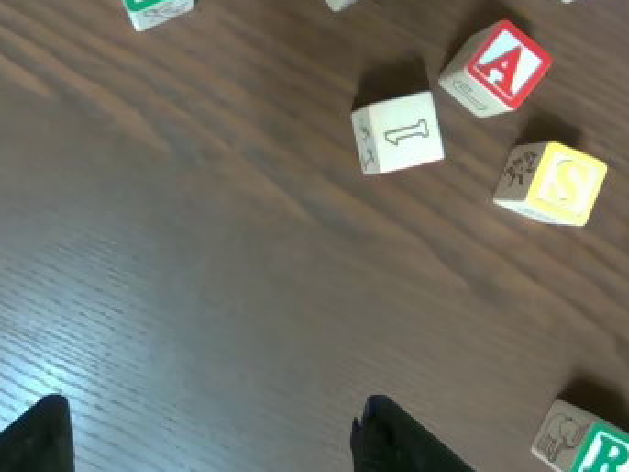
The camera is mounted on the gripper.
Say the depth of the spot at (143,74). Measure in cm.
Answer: 27.0 centimetres.
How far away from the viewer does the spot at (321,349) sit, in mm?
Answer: 298 millimetres.
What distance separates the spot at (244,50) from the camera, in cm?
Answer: 27.9 centimetres.
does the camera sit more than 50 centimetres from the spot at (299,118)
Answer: No.
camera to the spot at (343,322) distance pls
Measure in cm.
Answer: 29.9 centimetres.
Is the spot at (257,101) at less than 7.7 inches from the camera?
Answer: No.
